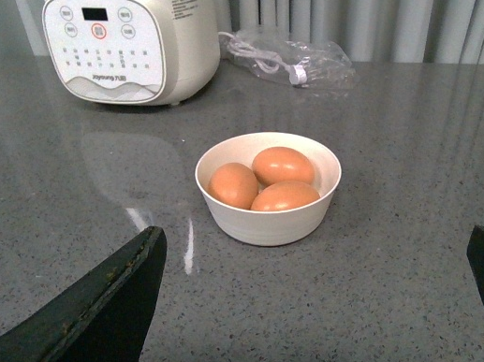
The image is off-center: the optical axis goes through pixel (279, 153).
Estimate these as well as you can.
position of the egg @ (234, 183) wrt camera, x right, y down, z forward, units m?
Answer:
[-0.037, 0.025, 0.301]
